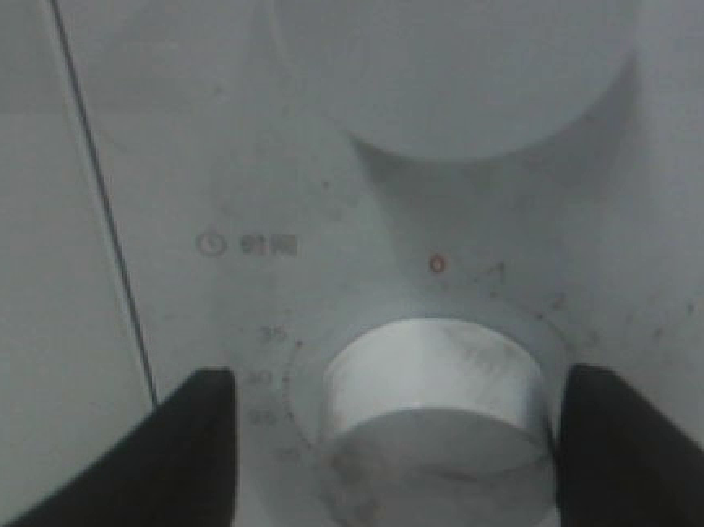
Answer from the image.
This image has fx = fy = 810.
(1) What's the planar correction from the current tool axis to the round button located at column 455, row 12? No need to be exact. Say it as you would aloud.
Solution: Right by one centimetre / up by six centimetres
